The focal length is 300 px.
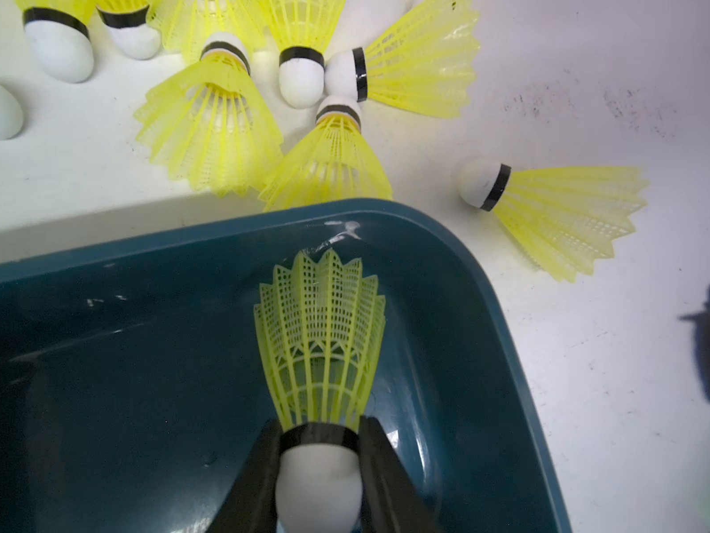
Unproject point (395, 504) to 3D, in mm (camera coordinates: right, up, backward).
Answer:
(8, -46, -63)

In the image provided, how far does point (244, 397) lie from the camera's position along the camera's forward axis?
142mm

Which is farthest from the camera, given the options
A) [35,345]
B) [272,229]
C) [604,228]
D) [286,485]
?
[604,228]

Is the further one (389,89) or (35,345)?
(389,89)

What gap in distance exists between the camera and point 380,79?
0.171 metres

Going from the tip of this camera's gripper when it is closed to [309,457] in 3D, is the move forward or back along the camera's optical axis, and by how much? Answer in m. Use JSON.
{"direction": "back", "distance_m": 0.020}

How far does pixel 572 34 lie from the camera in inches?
9.96

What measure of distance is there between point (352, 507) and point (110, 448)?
121 millimetres

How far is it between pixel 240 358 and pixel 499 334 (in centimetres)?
11.5

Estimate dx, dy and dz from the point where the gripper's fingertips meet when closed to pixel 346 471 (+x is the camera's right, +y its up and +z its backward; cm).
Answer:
(0.8, 0.1, 1.9)

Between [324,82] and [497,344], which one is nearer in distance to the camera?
[497,344]

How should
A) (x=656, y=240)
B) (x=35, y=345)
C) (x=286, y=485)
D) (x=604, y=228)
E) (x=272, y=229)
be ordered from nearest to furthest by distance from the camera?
(x=286, y=485) < (x=272, y=229) < (x=35, y=345) < (x=604, y=228) < (x=656, y=240)

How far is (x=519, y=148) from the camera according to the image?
216mm

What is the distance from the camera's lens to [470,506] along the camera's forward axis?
0.464ft

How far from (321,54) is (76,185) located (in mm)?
144

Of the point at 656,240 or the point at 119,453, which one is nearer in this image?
the point at 119,453

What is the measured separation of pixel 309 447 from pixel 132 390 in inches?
4.18

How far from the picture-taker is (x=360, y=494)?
76mm

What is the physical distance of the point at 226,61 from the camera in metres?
0.142

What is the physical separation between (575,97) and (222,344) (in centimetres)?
29.3

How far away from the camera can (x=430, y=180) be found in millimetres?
193

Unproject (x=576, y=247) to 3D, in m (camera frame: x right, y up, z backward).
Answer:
(0.114, 0.010, -0.169)

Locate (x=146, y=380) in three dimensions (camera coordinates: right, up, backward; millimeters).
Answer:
(-99, -50, -131)

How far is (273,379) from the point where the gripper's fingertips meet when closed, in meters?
0.022

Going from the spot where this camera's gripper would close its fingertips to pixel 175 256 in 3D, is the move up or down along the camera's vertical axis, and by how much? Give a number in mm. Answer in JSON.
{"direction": "up", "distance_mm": 52}

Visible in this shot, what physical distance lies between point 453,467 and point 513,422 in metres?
0.053

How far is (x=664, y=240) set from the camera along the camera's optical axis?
0.236m
